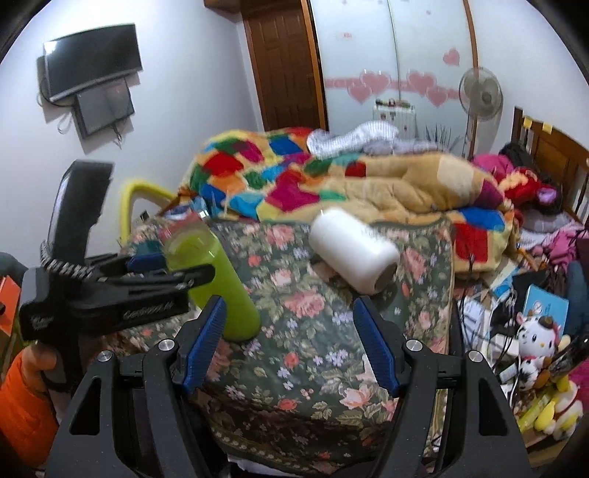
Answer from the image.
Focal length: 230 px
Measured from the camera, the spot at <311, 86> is 225.0cm away.
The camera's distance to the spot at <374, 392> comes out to 22.0cm.
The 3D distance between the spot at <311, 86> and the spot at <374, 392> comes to 290.1cm.
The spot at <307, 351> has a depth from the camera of 28.1cm.
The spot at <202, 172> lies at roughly 87.4cm from the camera.
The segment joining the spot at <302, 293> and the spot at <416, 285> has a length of 20.4cm.
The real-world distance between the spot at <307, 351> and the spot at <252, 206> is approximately 54.9cm.
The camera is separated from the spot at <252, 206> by 73.8cm.
